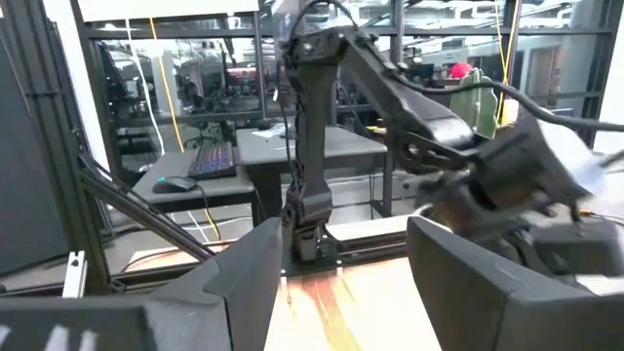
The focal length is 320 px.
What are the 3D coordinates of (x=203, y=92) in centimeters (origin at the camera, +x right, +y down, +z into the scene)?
(-115.4, -86.6, 324.2)

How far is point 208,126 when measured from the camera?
3.313 m

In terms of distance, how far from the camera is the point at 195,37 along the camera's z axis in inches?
121.09

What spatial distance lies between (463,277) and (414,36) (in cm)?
409.4

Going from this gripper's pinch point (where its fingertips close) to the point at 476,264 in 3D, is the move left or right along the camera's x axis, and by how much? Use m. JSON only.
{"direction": "right", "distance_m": 0.026}

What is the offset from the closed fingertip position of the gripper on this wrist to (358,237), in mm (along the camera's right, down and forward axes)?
(84, 116, 589)

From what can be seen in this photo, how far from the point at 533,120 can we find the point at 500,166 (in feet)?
0.154

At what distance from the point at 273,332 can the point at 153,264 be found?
31.9cm

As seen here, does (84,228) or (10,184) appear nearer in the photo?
(84,228)

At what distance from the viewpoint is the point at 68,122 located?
45.3 centimetres

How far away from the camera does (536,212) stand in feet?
0.931

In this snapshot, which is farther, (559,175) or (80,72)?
(80,72)

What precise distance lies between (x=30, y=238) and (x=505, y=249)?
2.478m

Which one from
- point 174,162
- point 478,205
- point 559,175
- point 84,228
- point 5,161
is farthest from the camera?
point 5,161

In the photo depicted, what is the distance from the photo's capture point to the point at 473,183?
0.315 m

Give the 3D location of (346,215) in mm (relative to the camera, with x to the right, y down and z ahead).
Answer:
(287, 366, 2937)

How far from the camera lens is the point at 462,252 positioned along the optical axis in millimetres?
77

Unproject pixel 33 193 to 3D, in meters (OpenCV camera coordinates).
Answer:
(-1.660, 0.101, 1.842)

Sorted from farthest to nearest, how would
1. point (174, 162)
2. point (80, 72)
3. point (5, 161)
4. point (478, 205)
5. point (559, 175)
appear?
point (80, 72) > point (5, 161) > point (174, 162) > point (478, 205) > point (559, 175)

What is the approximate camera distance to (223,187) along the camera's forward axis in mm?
931

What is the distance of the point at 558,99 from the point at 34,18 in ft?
17.135

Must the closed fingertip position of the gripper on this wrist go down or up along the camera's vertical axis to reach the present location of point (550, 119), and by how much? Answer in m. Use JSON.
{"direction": "up", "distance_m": 0.068}

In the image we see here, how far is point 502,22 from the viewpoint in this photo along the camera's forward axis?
371.5 centimetres

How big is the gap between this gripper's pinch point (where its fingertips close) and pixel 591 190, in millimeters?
243

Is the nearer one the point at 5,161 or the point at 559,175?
the point at 559,175

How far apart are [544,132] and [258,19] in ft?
10.319

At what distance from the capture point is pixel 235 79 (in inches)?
127.51
